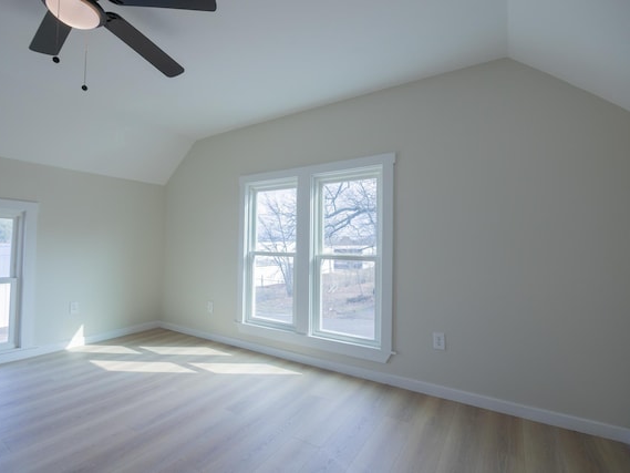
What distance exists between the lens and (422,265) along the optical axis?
2.69 meters

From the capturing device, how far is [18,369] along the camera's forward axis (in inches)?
115

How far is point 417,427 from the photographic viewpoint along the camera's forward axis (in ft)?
7.17

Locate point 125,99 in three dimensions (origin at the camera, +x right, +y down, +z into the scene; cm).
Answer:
(-182, -132, 302)

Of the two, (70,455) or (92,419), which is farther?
(92,419)

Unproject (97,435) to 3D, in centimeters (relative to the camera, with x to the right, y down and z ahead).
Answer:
(-137, 126, 198)

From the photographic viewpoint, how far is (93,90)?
9.28 ft

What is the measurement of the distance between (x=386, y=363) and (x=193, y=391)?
1.65m

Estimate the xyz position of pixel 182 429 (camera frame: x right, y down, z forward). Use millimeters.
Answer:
(-877, 1267, 2085)

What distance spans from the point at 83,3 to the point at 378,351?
2.98m

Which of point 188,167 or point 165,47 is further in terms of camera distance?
point 188,167

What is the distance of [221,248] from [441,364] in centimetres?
267

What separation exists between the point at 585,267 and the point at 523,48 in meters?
1.49

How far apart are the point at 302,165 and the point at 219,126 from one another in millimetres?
1242

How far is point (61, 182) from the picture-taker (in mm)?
3482

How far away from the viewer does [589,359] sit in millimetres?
2145

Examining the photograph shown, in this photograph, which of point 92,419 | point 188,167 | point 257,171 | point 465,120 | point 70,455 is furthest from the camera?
point 188,167

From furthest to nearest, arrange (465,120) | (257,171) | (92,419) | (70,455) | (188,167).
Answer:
(188,167) → (257,171) → (465,120) → (92,419) → (70,455)

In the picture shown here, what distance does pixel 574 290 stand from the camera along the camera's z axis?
2.19 metres

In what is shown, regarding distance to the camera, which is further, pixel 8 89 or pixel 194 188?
pixel 194 188

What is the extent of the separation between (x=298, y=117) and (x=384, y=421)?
112 inches

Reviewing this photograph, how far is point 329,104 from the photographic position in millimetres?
3170

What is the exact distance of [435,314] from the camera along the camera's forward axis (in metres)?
2.63
